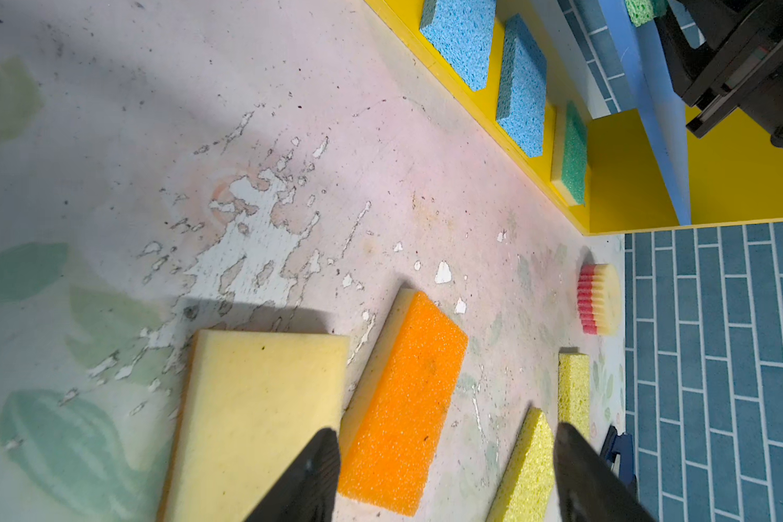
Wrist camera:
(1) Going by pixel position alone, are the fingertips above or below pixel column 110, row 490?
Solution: Above
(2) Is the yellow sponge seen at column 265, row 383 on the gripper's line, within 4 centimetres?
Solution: No
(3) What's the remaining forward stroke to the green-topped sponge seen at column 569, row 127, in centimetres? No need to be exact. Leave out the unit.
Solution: 41
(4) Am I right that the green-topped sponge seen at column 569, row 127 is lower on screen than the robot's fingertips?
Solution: No
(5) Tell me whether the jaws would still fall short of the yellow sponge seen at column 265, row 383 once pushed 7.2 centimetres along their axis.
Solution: No
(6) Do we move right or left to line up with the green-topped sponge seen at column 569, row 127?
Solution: right
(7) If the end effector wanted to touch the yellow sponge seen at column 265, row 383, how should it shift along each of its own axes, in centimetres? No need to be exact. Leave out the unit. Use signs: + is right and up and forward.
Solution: (-8, -4, 5)
